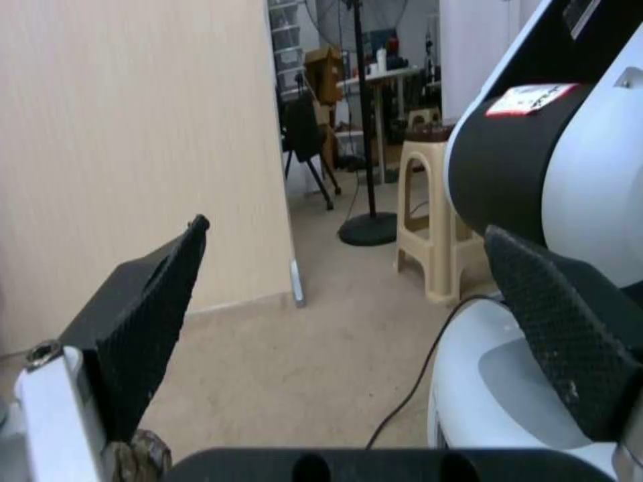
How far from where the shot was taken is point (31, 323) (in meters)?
1.219

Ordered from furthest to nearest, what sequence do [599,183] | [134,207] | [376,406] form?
[134,207] > [376,406] > [599,183]

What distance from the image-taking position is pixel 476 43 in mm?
1471

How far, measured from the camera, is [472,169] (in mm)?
369

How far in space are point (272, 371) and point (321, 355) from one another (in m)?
0.147

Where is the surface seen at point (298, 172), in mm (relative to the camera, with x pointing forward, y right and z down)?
(2836, -207, -455)

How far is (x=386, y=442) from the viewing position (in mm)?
693

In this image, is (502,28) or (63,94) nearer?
(63,94)

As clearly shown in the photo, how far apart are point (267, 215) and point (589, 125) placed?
1.112 metres

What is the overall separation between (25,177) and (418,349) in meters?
1.395

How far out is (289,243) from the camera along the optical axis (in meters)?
1.313

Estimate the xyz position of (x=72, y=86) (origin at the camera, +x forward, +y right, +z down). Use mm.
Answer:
(1103, -859, -401)

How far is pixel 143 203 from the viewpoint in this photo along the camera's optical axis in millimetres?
1206

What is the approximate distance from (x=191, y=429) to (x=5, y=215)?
37.95 inches

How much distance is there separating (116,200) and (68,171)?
0.564ft

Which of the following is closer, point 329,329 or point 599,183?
point 599,183

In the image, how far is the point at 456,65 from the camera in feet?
5.084

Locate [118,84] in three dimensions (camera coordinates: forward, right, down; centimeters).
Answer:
(112.3, -70.9, -41.3)

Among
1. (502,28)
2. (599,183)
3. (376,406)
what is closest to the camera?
(599,183)

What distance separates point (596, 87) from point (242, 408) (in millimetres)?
837

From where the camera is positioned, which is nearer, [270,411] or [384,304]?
[270,411]

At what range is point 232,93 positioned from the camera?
3.877 ft

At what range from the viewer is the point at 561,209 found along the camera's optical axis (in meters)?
0.263
